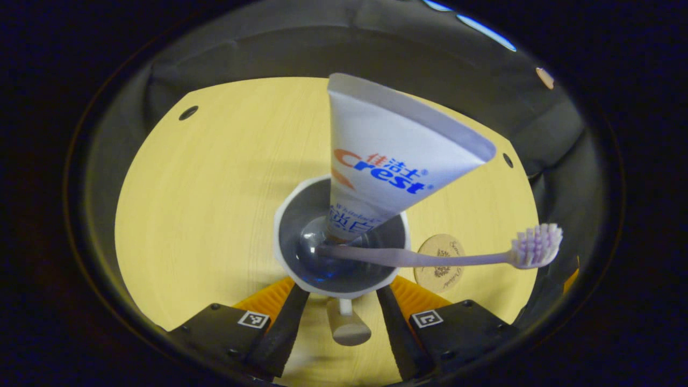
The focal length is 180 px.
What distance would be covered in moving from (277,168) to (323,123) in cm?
11.7

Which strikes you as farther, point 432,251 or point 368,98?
point 432,251

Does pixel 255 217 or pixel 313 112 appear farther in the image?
pixel 313 112

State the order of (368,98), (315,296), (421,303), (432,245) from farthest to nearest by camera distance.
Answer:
(432,245)
(315,296)
(421,303)
(368,98)

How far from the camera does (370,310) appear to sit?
6.61 inches

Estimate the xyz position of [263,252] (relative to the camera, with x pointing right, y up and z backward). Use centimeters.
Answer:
(-9.1, -7.1, -17.5)

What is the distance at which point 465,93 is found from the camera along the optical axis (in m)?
0.268

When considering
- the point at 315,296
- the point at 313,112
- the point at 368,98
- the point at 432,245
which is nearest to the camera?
the point at 368,98

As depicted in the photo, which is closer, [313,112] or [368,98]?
[368,98]

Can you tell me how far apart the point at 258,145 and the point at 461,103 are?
49.2 centimetres

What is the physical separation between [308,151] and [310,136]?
0.033 meters

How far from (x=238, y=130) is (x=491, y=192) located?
510 millimetres

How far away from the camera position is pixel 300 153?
227 millimetres

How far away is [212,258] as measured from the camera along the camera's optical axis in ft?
0.518

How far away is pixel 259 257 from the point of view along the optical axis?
0.172 metres

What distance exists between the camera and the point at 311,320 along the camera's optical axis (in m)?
0.149

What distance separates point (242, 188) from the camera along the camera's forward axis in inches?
7.75

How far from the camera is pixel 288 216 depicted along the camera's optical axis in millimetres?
104

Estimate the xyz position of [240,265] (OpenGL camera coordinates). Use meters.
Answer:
(-0.121, -0.089, -0.164)

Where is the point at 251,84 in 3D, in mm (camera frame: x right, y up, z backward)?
(-224, 319, -289)

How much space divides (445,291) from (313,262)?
0.202 m

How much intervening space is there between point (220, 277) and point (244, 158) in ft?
0.612

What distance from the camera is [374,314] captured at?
166 mm
